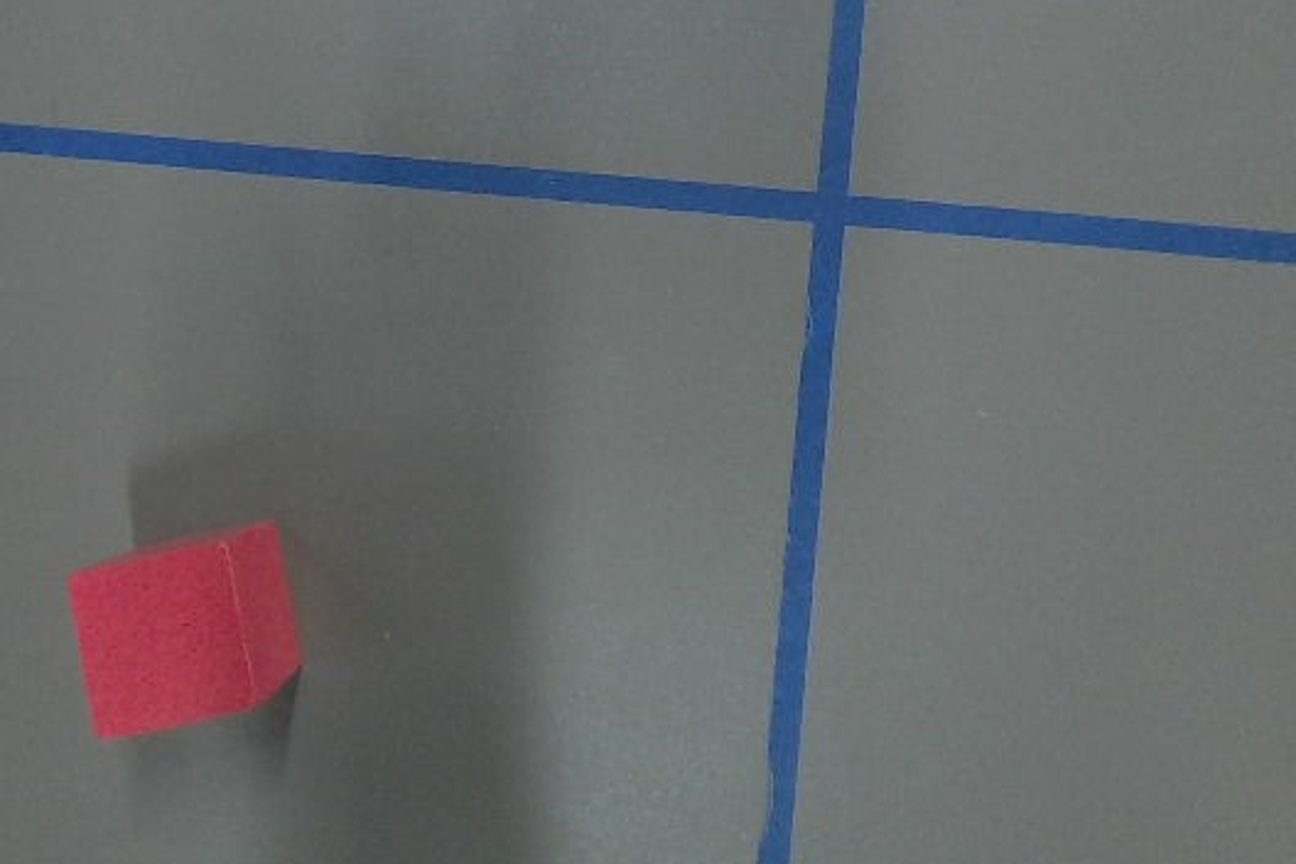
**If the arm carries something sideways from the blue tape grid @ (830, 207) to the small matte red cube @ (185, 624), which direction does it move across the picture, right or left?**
Left

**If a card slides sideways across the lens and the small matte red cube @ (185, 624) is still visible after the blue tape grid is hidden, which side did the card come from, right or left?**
Right

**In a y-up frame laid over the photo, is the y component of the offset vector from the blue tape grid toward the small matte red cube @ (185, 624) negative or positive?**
Negative

